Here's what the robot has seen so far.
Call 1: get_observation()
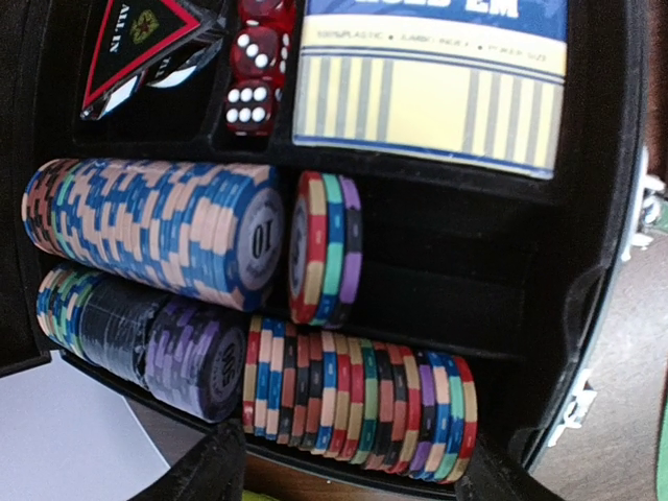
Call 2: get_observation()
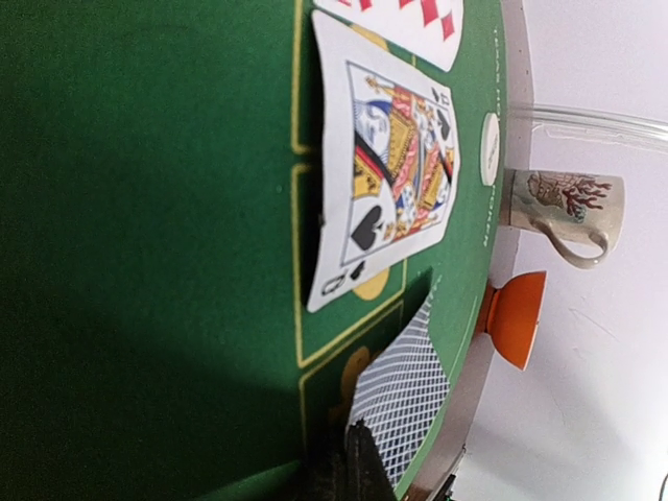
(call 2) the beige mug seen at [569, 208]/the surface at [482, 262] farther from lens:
the beige mug seen at [569, 208]
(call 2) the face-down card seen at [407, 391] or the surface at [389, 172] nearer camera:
the surface at [389, 172]
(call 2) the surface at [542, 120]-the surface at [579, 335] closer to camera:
the surface at [579, 335]
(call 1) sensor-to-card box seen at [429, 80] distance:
7.2 cm
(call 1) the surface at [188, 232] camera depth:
7.5 cm
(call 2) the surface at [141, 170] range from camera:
3.7 cm
